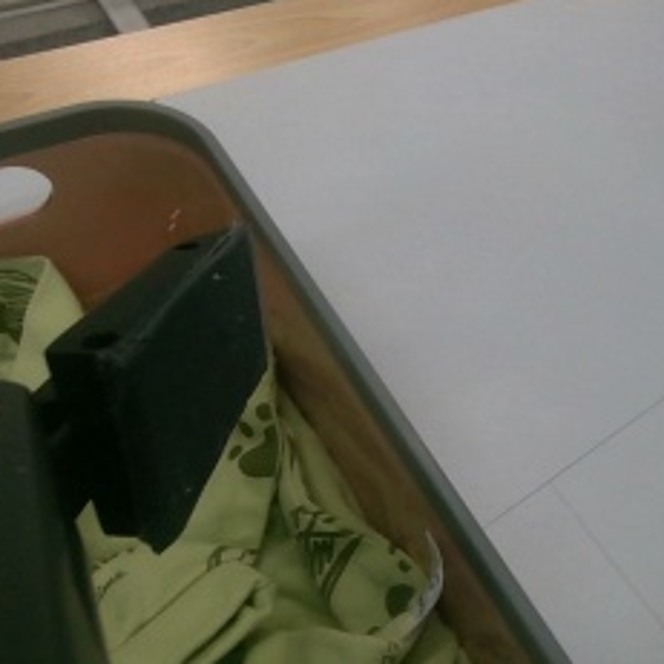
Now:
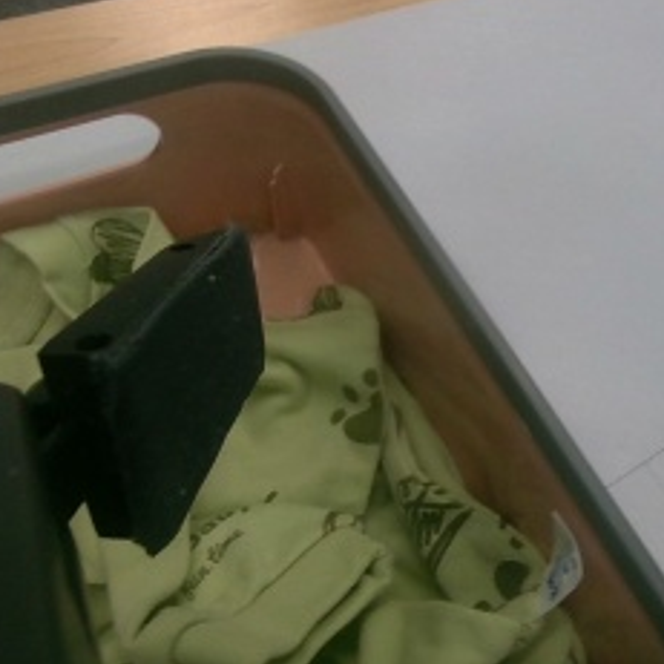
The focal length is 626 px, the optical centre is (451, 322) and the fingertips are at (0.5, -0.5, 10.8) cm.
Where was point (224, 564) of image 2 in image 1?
[104, 606]
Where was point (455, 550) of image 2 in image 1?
[347, 577]
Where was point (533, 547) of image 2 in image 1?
[419, 569]
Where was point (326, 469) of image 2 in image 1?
[220, 506]
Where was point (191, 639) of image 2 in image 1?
out of view
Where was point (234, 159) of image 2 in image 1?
[129, 207]
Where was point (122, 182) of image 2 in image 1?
[14, 233]
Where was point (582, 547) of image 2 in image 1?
[447, 563]
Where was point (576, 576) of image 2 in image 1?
[437, 591]
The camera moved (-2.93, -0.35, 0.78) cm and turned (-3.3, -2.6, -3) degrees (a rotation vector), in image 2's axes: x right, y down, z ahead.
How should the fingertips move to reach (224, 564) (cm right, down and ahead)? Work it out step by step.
Match in image 1: (104, 606)
Lens distortion: small
Corrected for the turn = (104, 606) rotated by (3.3, 2.6, 3) degrees = (135, 541)
Parallax in x = 135 - 224 = -89 px
Pixels from centre = 135 - 451 = -316 px
Depth = (focal length × move right - pixels from centre × move ahead) / parallax = (626 × (-2.93) - (-316) × 0.78) / (-89) = (-1834.18 - (-246.48)) / (-89) = -1587.7 / (-89) = 17.8 cm
Right of the camera = (x - centre x) × depth / focal length = (224 - 451) × 17.8 / 626 = -6.5 cm
Down from the camera = (y - centre y) × depth / focal length = (564 - 322) × 17.8 / 626 = 6.9 cm
From the fingertips = (right, down, depth) - fingertips = (-6.5, 6.9, 17.8) - (0.5, -0.5, 10.8) = (-7.0, 7.4, 7.0) cm
Between the fingers? no
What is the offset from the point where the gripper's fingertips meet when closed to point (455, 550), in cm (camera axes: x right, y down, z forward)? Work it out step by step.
Match in image 1: (347, 577)
Lens distortion: small
Corrected for the turn = (347, 577) rotated by (3.3, 2.6, 3) degrees = (366, 529)
Parallax in x = 366 - 455 = -89 px
Pixels from centre = 366 - 451 = -85 px
Depth = (focal length × move right - pixels from centre × move ahead) / parallax = (626 × (-2.93) - (-85) × 0.78) / (-89) = (-1834.18 - (-66.3)) / (-89) = -1767.88 / (-89) = 19.9 cm
Right of the camera = (x - centre x) × depth / focal length = (455 - 451) × 19.9 / 626 = 0.1 cm
Down from the camera = (y - centre y) × depth / focal length = (550 - 322) × 19.9 / 626 = 7.2 cm
From the fingertips = (right, down, depth) - fingertips = (0.1, 7.2, 19.9) - (0.5, -0.5, 10.8) = (-0.4, 7.7, 9.1) cm
Between the fingers? no
